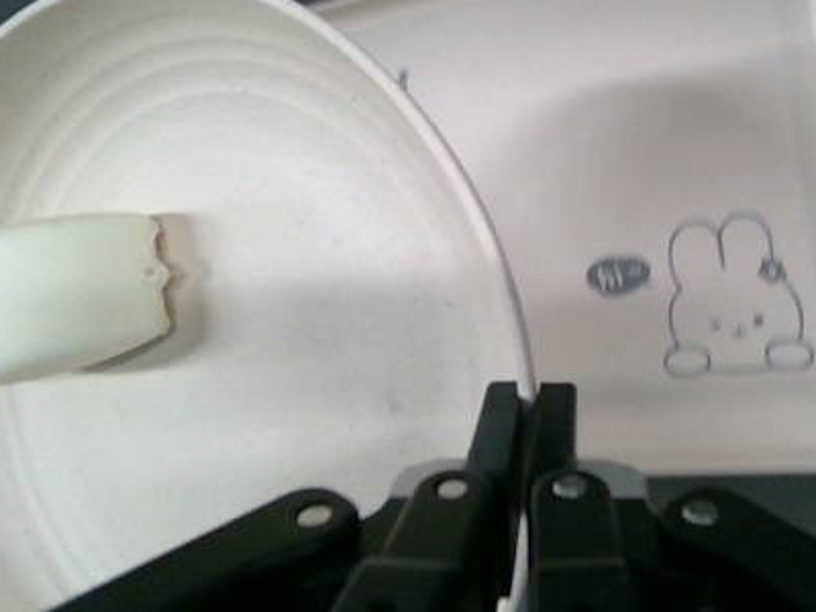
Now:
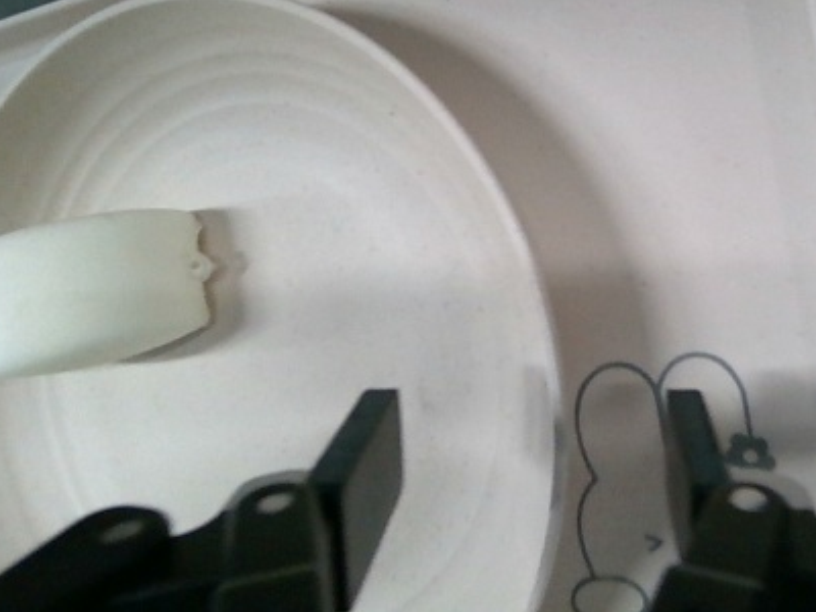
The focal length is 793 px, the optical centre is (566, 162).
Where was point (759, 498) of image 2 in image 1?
on the gripper
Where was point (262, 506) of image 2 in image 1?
on the gripper
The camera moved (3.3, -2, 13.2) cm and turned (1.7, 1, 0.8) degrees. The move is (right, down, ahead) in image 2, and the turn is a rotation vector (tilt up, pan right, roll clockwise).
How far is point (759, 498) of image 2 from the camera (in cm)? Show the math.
Same point in image 1: it moves with the camera, so can't triangulate
Depth ≈ 11.4 cm
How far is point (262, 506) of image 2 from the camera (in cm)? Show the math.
Same point in image 1: it moves with the camera, so can't triangulate
Depth ≈ 11.5 cm
